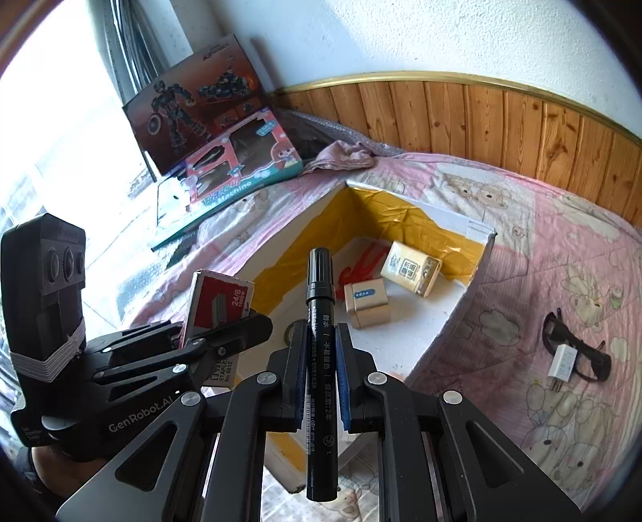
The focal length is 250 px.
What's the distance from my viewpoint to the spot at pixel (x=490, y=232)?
22.0 centimeters
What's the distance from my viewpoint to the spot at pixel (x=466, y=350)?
25.4 centimeters
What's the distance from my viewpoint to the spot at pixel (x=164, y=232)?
59.1 centimeters
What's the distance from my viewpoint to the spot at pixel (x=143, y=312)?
46.5 centimeters
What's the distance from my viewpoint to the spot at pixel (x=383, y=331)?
31.2 centimeters
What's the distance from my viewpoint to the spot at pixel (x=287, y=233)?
32.6 centimeters
